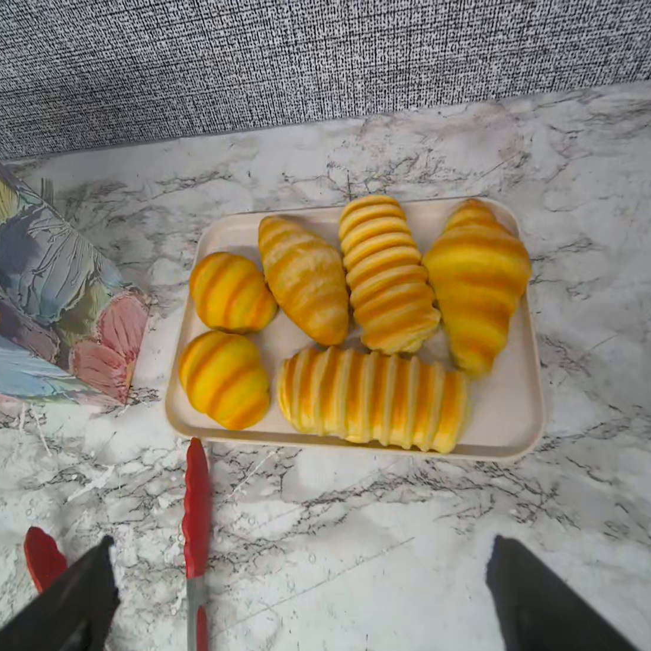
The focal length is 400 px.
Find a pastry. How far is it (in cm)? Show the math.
Position in the image: (479, 267)
Endpoints: (459, 206), (503, 347)
Size in the image = √((503 - 459)² + (347 - 206)²) = 148 px
Actual size ≈ 12.0 cm
Distance = focal length · actual size / size in the image = 400 · 12.0 / 148 = 32.4 cm
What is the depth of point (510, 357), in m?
0.318
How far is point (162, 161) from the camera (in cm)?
50.3
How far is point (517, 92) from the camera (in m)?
0.440
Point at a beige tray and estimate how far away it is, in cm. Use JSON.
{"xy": [507, 415], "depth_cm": 30.2}
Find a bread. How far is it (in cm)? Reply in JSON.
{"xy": [393, 297], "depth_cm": 31.5}
